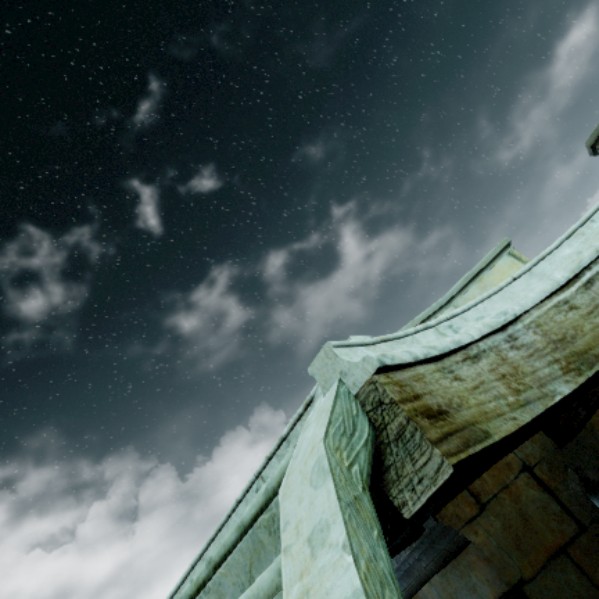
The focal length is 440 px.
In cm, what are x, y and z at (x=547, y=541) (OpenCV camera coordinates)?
(222, 216, 406)

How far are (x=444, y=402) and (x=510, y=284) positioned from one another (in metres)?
1.11

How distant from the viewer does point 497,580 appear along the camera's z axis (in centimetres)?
398

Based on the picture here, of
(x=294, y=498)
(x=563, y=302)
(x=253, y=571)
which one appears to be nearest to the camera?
(x=294, y=498)

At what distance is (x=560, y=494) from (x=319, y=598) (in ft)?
13.4

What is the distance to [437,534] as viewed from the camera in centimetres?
428

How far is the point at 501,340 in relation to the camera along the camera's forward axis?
219cm

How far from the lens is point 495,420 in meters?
1.80

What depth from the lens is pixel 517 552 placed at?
4.05 meters

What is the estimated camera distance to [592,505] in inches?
162

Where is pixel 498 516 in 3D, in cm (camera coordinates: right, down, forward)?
(186, 202, 423)

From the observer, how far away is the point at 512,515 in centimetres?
422

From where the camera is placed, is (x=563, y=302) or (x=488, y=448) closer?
(x=488, y=448)

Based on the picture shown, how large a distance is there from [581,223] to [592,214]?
84 millimetres

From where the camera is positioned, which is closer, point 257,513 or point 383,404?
point 383,404

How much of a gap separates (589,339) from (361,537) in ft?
5.42

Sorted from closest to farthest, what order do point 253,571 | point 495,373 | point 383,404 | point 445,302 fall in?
point 383,404, point 253,571, point 495,373, point 445,302

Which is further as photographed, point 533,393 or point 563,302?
point 563,302

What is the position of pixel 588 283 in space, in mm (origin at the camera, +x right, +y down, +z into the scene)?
(1540, -88, 2347)

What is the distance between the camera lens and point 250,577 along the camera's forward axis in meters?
1.88

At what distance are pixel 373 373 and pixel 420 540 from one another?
11.4 feet

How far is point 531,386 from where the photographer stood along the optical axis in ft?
6.52

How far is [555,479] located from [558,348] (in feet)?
9.43
